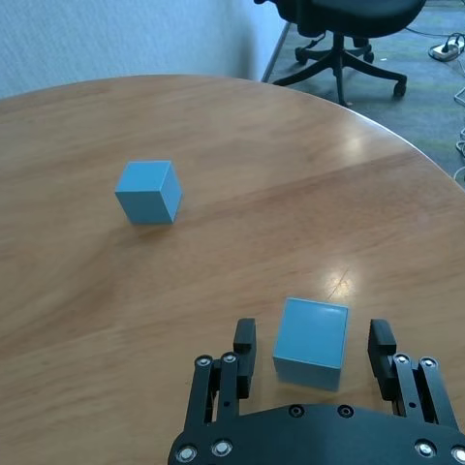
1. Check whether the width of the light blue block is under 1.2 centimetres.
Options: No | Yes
No
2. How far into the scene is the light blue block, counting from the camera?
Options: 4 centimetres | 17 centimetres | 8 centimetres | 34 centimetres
17 centimetres
